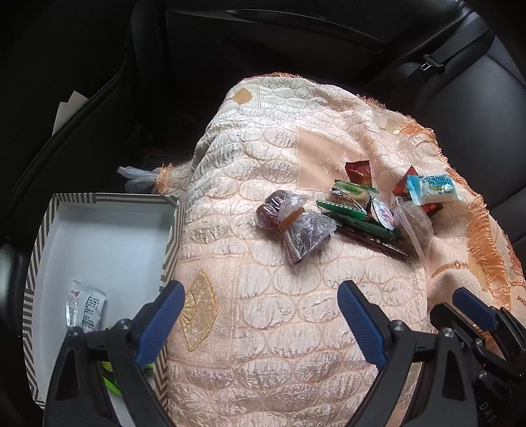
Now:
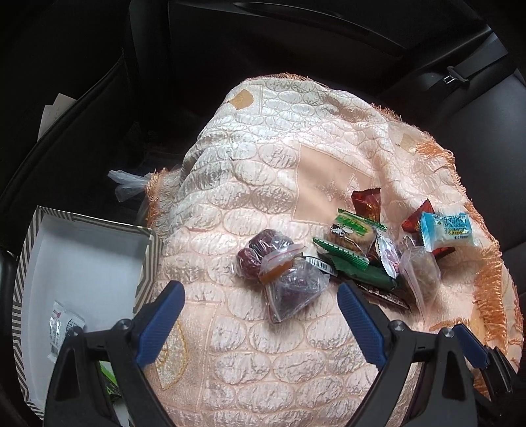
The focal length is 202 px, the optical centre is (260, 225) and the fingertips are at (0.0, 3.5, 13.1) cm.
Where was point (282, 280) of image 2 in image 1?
[298, 222]
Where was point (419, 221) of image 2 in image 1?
[406, 184]
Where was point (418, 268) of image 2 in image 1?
[410, 216]
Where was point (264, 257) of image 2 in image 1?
[281, 207]
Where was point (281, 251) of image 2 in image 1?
[294, 198]
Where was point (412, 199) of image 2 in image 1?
[398, 168]
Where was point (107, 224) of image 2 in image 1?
[133, 199]
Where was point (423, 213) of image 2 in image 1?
[408, 176]
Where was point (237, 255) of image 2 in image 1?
[257, 210]
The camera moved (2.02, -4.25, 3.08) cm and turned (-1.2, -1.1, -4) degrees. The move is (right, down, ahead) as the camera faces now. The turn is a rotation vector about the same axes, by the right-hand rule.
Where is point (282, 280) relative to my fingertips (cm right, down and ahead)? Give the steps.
Match in image 1: (298, 222)
Lens distortion: small
Corrected for the turn = (298, 222) rotated by (1.2, 1.1, 4) degrees = (302, 221)
Disparity in y = 221 − 280 = -59 px
Pixels from centre = 221 − 225 = -4 px
Depth = (focal length × move down − pixels from centre × move ahead) ÷ disparity = (202 × (-4.25) − (-4) × 3.08) ÷ (-59) = (-858.5 − (-12.32)) ÷ (-59) = -846.18 ÷ (-59) = 14.3 cm
Right of the camera = (x − centre x) × depth ÷ focal length = (282 − 260) × 14.3 ÷ 202 = 1.6 cm
Down from the camera = (y − centre y) × depth ÷ focal length = (280 − 225) × 14.3 ÷ 202 = 3.9 cm
From the fingertips = (right, down, depth) − fingertips = (1.6, 3.9, 14.3) − (0.0, 3.5, 13.1) = (1.6, 0.4, 1.2) cm
Between the fingers? maybe
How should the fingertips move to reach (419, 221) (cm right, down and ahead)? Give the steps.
Match in image 1: (406, 184)
Lens distortion: too large to triangulate
Estimated depth ≈ 19.2 cm
Right of the camera ≈ 19.6 cm
Down from the camera ≈ -0.5 cm
From the fingertips = (right, down, depth) − fingertips = (19.6, -0.5, 19.2) − (0.0, 3.5, 13.1) = (19.6, -4.0, 6.1) cm
Between the fingers? no
